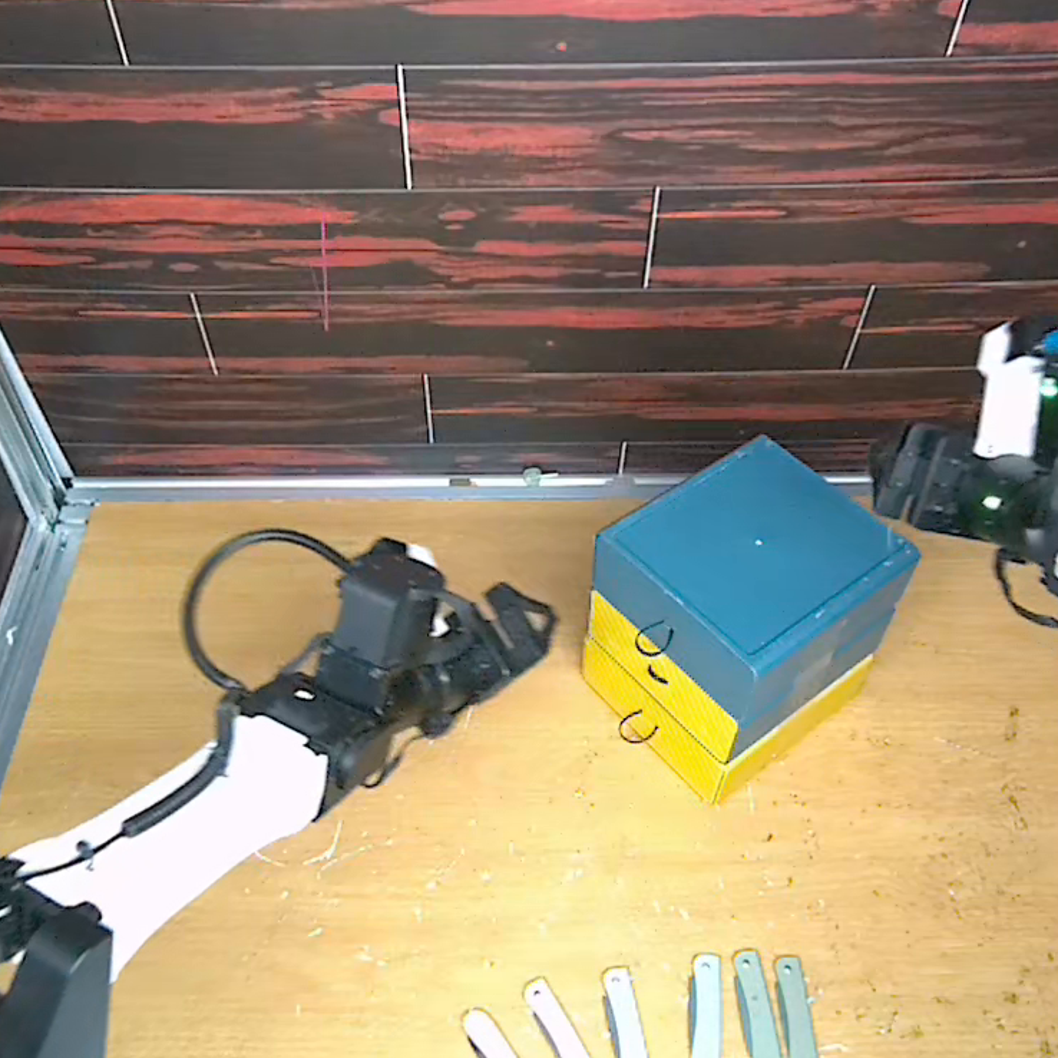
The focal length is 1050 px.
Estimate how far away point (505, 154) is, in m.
0.929
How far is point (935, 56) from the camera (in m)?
0.869
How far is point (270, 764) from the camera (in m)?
0.615
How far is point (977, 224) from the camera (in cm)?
98.1
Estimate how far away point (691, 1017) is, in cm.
85.3
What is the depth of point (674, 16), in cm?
83.7
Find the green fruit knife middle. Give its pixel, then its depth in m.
(751, 997), 0.858 m
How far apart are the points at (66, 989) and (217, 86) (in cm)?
74.7
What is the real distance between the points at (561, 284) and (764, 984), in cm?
67.0
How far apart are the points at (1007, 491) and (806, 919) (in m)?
0.439
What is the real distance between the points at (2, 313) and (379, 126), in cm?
45.9
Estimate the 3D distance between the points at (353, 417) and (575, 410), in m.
0.251
